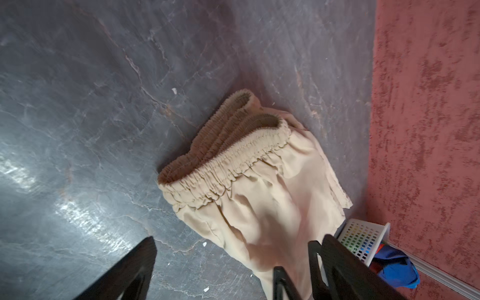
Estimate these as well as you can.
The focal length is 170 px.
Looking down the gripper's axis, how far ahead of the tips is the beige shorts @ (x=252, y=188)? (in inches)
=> 3.7 inches.
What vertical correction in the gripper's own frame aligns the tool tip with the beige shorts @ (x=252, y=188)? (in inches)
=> 1.5 inches down.
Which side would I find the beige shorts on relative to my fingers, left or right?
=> Right.
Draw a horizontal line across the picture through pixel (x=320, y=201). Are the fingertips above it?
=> No.
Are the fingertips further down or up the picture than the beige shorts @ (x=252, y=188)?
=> Down.
